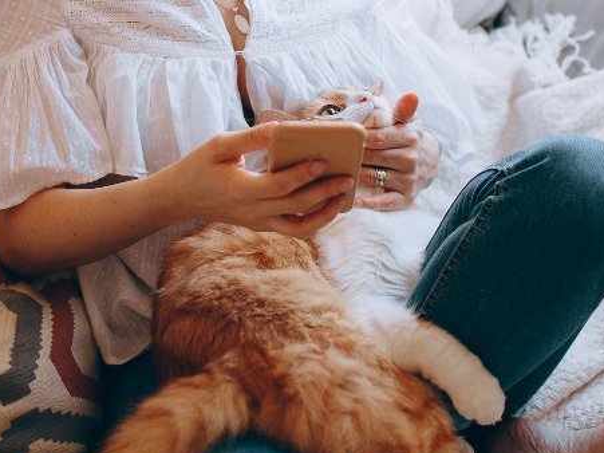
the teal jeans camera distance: 93.8cm
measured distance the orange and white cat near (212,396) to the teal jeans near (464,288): 23.0cm
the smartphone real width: 7.0cm
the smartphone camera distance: 85.9cm
